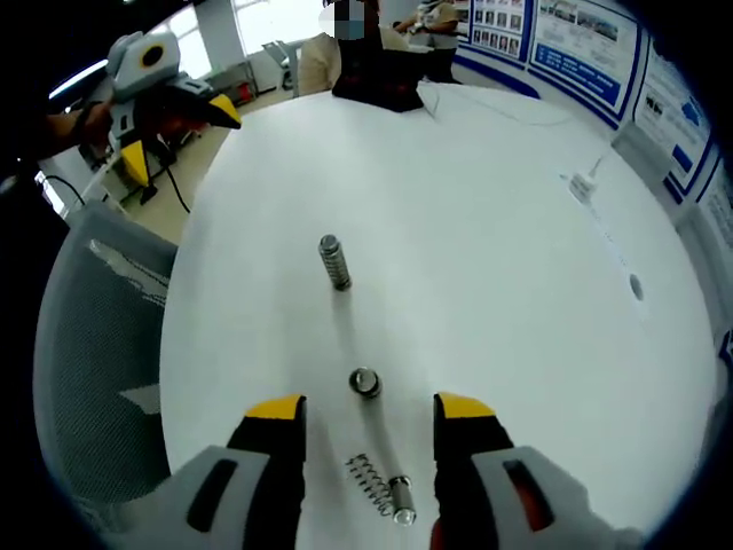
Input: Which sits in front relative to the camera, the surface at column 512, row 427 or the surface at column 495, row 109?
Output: The surface at column 512, row 427
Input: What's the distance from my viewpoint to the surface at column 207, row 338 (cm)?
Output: Approximately 18.5 cm
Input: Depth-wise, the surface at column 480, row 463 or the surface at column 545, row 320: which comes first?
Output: The surface at column 480, row 463
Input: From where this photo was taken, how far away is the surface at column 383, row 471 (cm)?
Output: Approximately 13.1 cm
